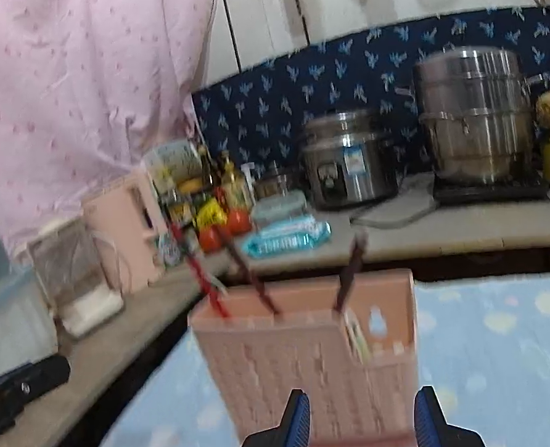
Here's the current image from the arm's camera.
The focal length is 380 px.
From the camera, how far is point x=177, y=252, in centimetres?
102.2 cm

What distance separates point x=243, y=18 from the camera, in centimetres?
135.1 cm

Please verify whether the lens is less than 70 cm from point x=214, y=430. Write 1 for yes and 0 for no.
1

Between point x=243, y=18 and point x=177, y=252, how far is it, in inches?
37.2 in

